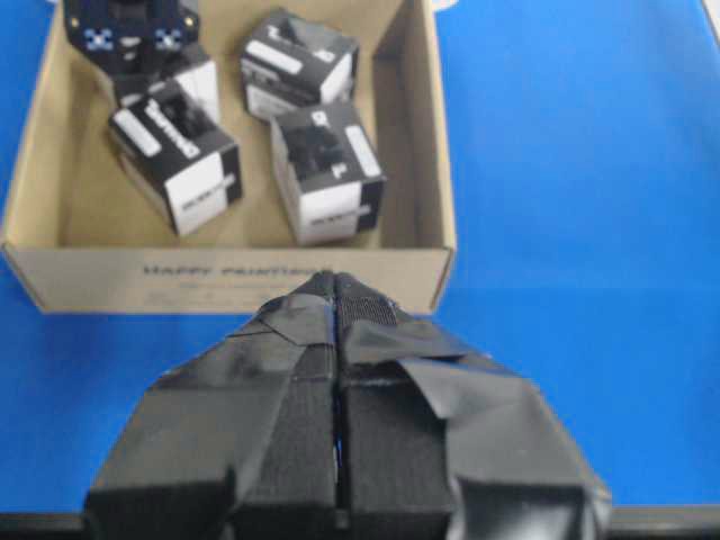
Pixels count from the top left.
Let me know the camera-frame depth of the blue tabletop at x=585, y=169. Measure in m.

Estimated at 0.48 m.

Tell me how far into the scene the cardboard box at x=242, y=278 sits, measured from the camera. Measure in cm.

I'd estimate 38 cm.

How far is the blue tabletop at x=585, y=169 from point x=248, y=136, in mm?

Somewhere around 226 mm.

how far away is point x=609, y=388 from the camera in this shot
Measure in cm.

Point x=609, y=388 sits about 40 cm away.

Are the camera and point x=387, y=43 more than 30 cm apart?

Yes.

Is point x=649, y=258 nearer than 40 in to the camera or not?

Yes.

